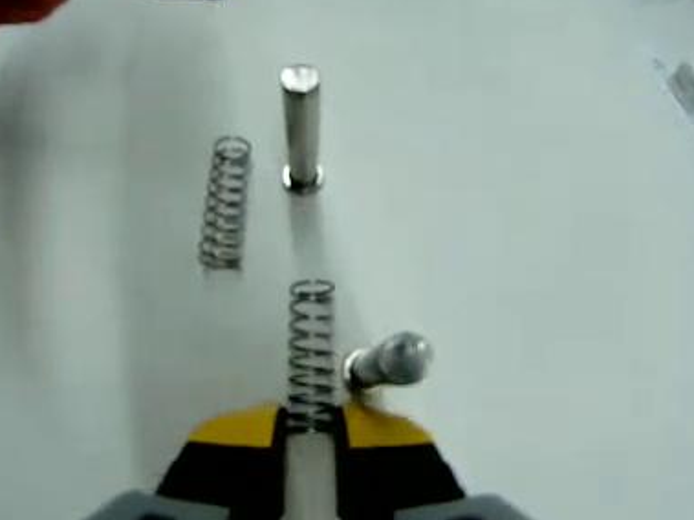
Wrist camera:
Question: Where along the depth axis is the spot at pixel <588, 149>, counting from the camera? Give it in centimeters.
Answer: 18.0 cm

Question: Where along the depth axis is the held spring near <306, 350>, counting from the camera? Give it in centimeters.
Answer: 13.2 cm

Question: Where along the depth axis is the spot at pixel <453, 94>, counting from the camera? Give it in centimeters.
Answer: 18.0 cm

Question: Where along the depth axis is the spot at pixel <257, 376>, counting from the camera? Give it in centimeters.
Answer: 12.7 cm

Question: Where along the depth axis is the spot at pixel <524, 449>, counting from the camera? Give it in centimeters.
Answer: 12.6 cm

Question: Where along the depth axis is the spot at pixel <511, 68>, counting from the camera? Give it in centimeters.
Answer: 19.5 cm

